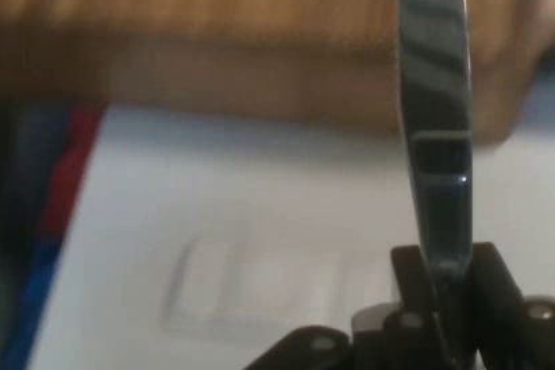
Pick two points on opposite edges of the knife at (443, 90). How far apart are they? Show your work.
Actual size ≈ 1.4 cm
Edge pixels: (400, 93), (472, 89)
Size in the image = √((472 − 400)² + (93 − 89)²) = 72 px
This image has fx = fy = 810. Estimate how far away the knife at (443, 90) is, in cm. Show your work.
Depth = focal length × actual size / size in the image = 810 × 1.4 / 72 = 15.8 cm
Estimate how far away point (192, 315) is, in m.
0.426
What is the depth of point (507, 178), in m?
0.440
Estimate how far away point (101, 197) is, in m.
0.466
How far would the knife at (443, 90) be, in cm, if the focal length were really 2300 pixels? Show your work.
Depth = focal length × actual size / size in the image = 2300 × 1.4 / 72 = 44.7 cm
